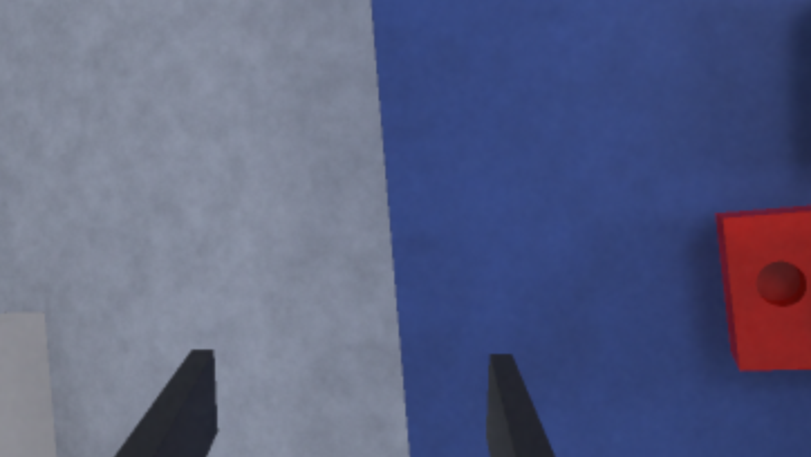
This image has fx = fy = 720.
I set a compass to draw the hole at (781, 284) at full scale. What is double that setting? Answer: 2.8cm
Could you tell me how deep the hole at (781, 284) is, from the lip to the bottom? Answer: 2.0cm
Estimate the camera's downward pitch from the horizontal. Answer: 72°
